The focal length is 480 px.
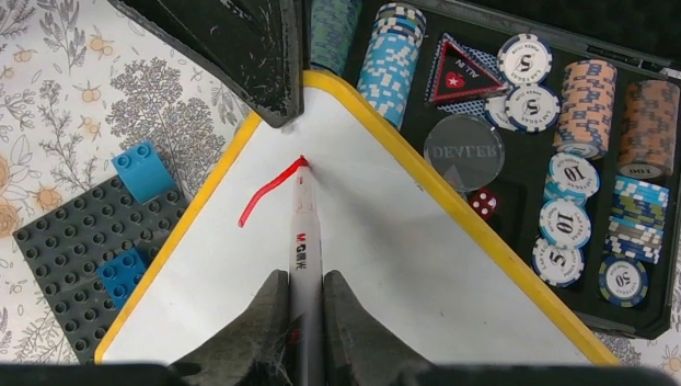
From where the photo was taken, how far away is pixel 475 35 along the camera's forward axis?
38.9 cm

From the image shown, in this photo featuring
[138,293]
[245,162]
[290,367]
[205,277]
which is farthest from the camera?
[138,293]

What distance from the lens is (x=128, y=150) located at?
1.131 ft

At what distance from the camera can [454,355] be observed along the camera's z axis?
0.178 metres

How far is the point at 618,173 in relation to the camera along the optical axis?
0.385 m

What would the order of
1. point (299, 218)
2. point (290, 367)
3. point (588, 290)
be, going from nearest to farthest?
point (290, 367)
point (299, 218)
point (588, 290)

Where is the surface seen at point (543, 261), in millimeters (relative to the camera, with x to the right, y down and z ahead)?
(147, 50, 351)

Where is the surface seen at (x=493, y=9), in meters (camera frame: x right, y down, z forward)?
(0.121, -0.146, 0.395)

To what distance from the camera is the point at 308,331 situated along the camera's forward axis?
116 millimetres

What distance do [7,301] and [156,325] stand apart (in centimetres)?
17.0

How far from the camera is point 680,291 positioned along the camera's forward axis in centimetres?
41.4

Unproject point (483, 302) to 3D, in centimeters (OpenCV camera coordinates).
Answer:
(5.0, 3.8, 16.7)

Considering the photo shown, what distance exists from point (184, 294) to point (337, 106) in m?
0.138

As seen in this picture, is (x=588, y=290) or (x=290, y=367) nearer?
(x=290, y=367)

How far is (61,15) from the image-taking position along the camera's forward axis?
0.404 m

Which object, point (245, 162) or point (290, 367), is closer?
point (290, 367)

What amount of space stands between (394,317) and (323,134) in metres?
0.076

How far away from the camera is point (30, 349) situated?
33.7 centimetres

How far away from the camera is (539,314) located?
0.524 ft

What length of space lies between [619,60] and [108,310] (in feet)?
1.467

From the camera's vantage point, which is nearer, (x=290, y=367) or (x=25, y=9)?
(x=290, y=367)

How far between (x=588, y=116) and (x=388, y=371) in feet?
1.140

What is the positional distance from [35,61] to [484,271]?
16.07 inches
